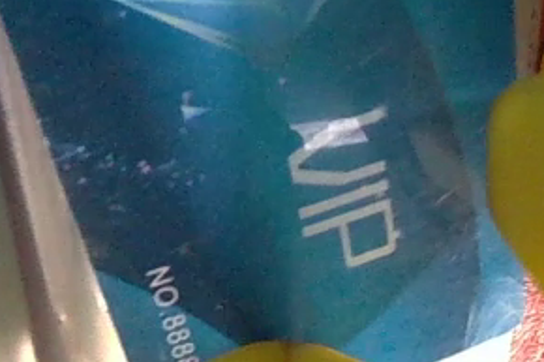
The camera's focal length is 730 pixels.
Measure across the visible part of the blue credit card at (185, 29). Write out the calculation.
Physical size ≈ 5.4 cm
Endpoints: (10, 37), (510, 15)
Size in the image = √((510 − 10)² + (37 − 15)²) = 500 px
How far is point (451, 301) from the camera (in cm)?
9.6
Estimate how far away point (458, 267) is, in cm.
9.4
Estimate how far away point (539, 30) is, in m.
0.088
